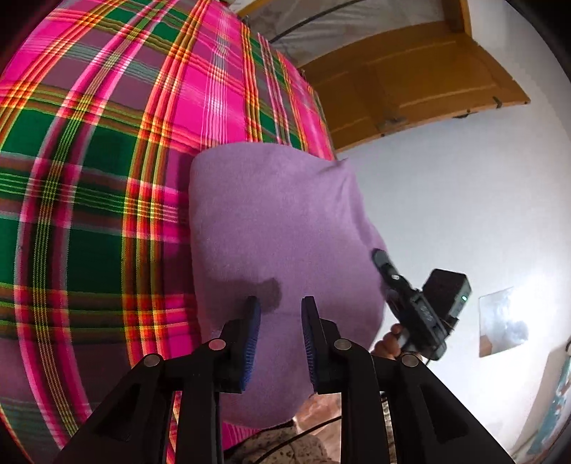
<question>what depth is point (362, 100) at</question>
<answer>43.1in</answer>
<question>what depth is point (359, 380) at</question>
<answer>2.3in</answer>
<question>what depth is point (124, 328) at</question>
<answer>4.0in</answer>
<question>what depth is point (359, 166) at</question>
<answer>53.2in</answer>
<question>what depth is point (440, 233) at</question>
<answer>41.4in</answer>
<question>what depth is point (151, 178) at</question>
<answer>5.4in</answer>
